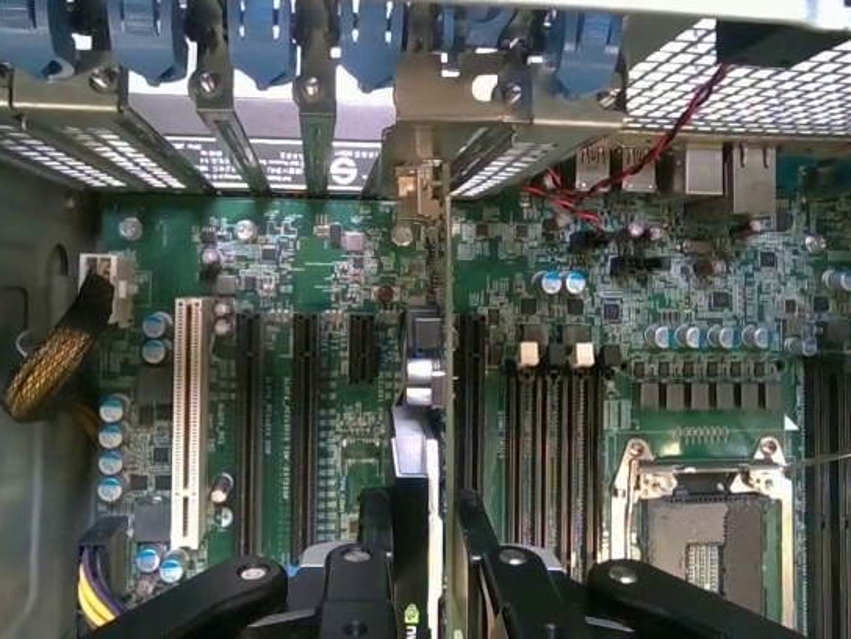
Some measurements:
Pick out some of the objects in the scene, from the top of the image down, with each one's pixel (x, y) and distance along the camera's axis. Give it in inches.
blue plastic latch: [371, 38], 4.4 in
blue plastic latch: [584, 47], 4.5 in
blue silver capacitor: [574, 282], 9.1 in
blue silver capacitor: [546, 282], 9.1 in
blue silver capacitor: [157, 324], 8.7 in
black PCIe slot: [471, 329], 9.1 in
white PCI slot: [191, 334], 8.5 in
black RAM slot: [362, 346], 9.1 in
blue silver capacitor: [154, 351], 8.7 in
black PCIe slot: [249, 365], 8.9 in
black PCIe slot: [305, 390], 9.0 in
black PCIe slot: [515, 393], 9.2 in
blue silver capacitor: [114, 406], 8.5 in
blue silver capacitor: [110, 462], 8.5 in

